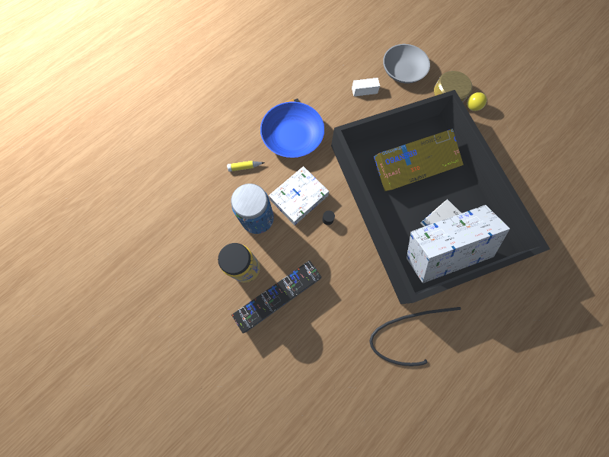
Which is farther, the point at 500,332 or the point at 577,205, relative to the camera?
the point at 577,205

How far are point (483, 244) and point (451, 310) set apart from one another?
6.32 inches

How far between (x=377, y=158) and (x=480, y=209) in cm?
23.6

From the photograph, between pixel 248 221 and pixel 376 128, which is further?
pixel 376 128

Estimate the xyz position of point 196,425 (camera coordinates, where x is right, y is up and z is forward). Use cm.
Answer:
(-20.4, -37.3, 56.9)

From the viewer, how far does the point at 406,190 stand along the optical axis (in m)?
0.702

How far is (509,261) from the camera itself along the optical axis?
58.5 cm

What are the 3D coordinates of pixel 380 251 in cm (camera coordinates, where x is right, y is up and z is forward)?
(16.3, -5.0, 64.5)

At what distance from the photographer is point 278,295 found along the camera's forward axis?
59.8 cm

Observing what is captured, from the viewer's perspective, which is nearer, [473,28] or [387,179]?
[387,179]

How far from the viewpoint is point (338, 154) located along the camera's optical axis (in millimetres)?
702

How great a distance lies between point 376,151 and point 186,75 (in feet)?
1.750

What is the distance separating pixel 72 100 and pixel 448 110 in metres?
0.937

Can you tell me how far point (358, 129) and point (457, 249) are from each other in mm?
338

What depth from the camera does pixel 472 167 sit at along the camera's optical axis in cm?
70.8

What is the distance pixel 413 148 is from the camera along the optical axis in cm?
66.7

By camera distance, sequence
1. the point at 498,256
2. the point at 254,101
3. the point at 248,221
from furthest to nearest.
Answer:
the point at 254,101, the point at 498,256, the point at 248,221

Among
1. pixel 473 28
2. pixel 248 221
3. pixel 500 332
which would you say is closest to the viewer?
pixel 248 221

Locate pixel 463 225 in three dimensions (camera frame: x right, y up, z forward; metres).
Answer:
(0.295, 0.005, 0.556)

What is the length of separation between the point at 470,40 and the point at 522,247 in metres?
0.590

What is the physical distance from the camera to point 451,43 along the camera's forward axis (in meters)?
0.826

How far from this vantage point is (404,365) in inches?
23.46

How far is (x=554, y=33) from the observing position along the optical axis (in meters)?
0.840
